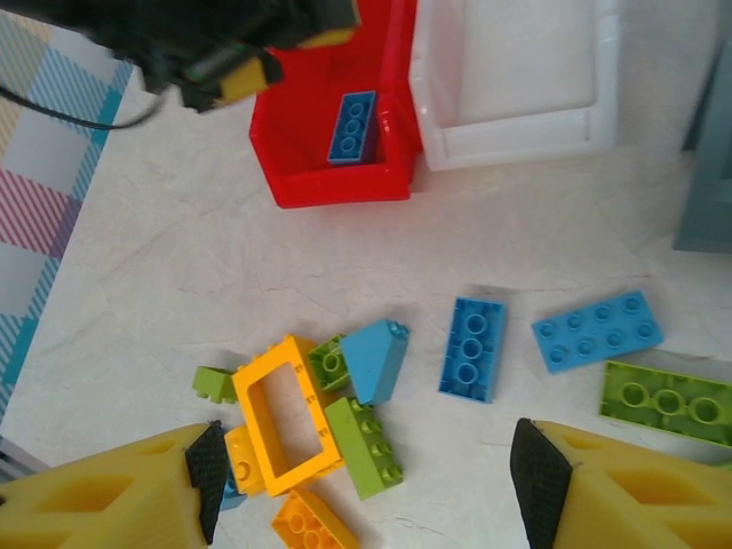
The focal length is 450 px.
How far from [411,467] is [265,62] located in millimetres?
287

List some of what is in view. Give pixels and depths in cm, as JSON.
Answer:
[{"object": "blue slope", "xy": [374, 358], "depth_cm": 30.3}]

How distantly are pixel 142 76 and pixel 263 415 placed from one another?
0.24 meters

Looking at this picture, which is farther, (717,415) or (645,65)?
(645,65)

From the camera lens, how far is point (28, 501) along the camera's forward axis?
0.06 m

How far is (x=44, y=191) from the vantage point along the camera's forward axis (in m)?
0.59

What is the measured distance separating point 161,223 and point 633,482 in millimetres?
506

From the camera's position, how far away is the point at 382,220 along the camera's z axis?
1.203 feet

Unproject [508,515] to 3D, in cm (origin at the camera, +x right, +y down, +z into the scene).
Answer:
(9.0, 14.5, 27.0)

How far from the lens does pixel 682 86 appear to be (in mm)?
291

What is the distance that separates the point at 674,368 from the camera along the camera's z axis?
253 mm

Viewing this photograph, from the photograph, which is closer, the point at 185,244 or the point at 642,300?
the point at 642,300

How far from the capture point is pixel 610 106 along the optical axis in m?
0.26

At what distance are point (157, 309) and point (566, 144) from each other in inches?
15.74

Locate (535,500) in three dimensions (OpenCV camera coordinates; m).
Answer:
(0.032, 0.041, 0.082)

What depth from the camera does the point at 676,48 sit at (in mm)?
299

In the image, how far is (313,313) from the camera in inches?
14.64

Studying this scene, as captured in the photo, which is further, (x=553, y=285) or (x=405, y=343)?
(x=405, y=343)
